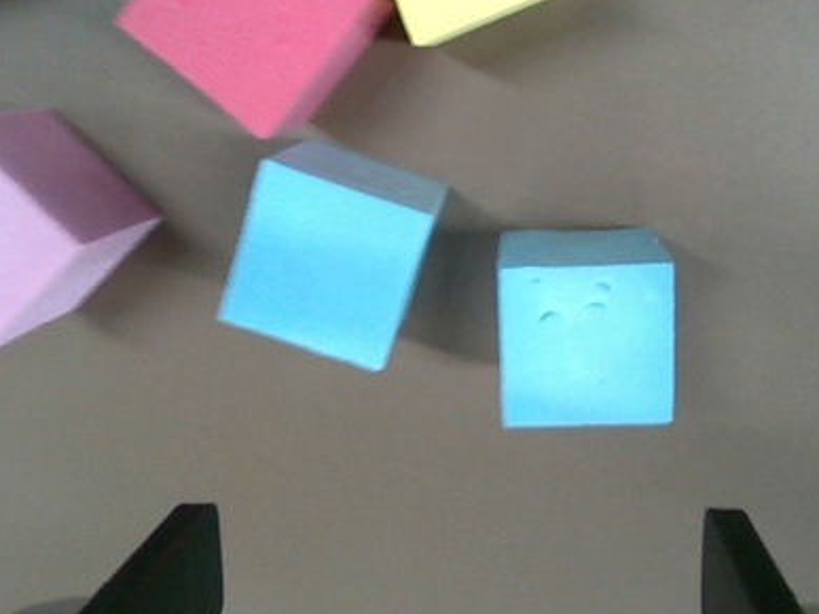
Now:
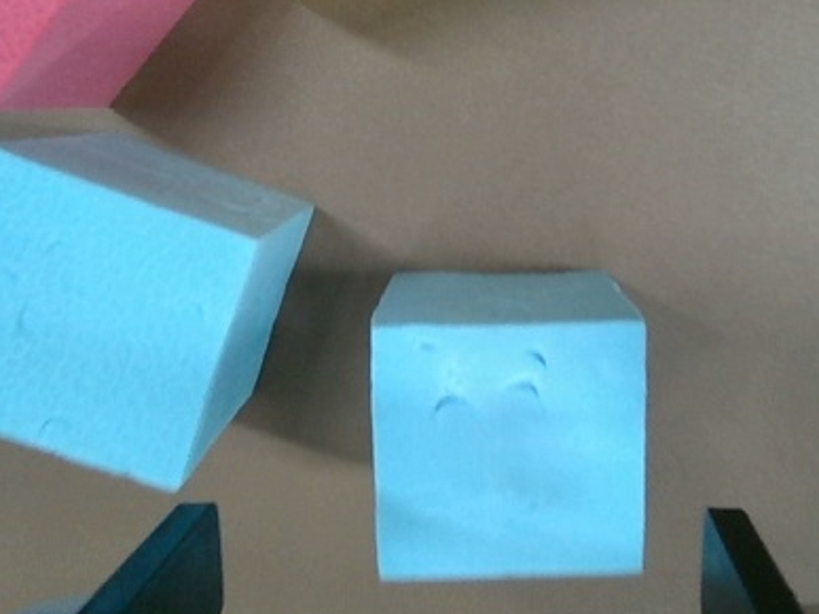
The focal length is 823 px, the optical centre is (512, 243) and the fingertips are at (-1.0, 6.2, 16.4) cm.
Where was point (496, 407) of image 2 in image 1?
[579, 318]
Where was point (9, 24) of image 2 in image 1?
[279, 87]
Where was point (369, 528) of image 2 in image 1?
[497, 395]
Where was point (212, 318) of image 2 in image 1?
[402, 265]
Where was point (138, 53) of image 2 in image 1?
[330, 86]
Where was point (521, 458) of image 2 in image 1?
[593, 351]
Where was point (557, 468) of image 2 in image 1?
[617, 358]
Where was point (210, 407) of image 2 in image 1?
[399, 319]
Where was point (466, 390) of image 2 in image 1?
[560, 307]
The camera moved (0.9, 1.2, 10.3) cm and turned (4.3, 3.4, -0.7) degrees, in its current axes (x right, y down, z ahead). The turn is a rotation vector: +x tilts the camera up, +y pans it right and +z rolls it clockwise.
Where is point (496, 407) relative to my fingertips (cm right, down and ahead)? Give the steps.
In image 1: (579, 318)
Lens distortion: small
With the camera's turn undone = (579, 318) rotated by (-4.3, -3.4, 0.7) degrees = (529, 381)
Parallax in x = 529 - 496 = 33 px
Pixels from centre = 529 - 512 = 17 px
Depth = (focal length * move right - pixels from centre * move ahead) / parallax = (823 * 0.9 - 17 * 10.3) / 33 = (740.7 - 175.1) / 33 = 565.6 / 33 = 17.1 cm
Right of the camera = (x - centre x) * depth / focal length = (496 - 512) * 17.1 / 823 = -0.3 cm
Down from the camera = (y - centre y) * depth / focal length = (407 - 243) * 17.1 / 823 = 3.4 cm
Offset = (right, down, depth) - fingertips = (-0.3, 3.4, 17.1) - (-1.0, 6.2, 16.4) = (0.7, -2.8, 0.7) cm
If I closed now, would that point be between the fingertips? no
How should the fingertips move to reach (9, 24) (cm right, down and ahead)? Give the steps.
In image 1: (279, 87)
Lens distortion: small
With the camera's turn undone = (279, 87) rotated by (-4.3, -3.4, 0.7) degrees = (230, 145)
Parallax in x = 230 - 9 = 221 px
Pixels from centre = 230 - 512 = -282 px
Depth = (focal length * move right - pixels from centre * move ahead) / parallax = (823 * 0.9 - (-282) * 10.3) / 221 = (740.7 - (-2904.6)) / 221 = 3645.3 / 221 = 16.5 cm
Right of the camera ≈ -10.2 cm
Down from the camera ≈ -4.5 cm
Offset = (right, down, depth) - fingertips = (-10.2, -4.5, 16.5) - (-1.0, 6.2, 16.4) = (-9.2, -10.7, 0.1) cm
If I closed now, would that point be between the fingertips? no
